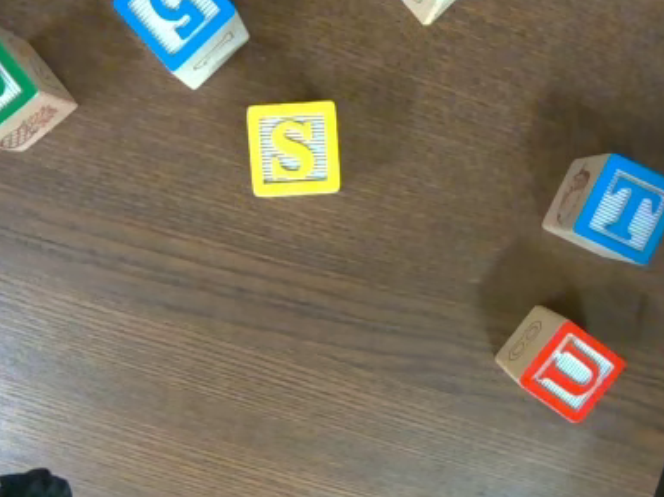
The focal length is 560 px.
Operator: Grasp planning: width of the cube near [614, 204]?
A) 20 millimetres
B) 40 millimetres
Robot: B
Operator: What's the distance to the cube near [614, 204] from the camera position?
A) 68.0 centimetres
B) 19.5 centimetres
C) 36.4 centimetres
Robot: B
